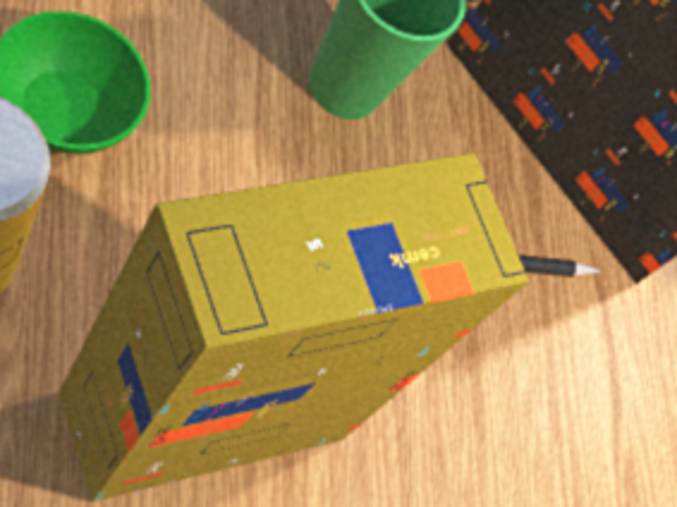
1. Q: distance between pixel (309, 498) and the bowl seen at (72, 80)? (Unit: cm) Answer in JSON.
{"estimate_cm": 29.1}
2. depth from camera for the bowl seen at (72, 80)
(Unit: cm) Answer in JSON.
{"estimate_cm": 79.9}
3. Between pixel (656, 99) and pixel (436, 336), which is nearer the lens? Answer in JSON.
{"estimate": "pixel (436, 336)"}
4. For this photo, is pixel (580, 462) or pixel (278, 407) closer to the camera? Answer in JSON.
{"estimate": "pixel (278, 407)"}
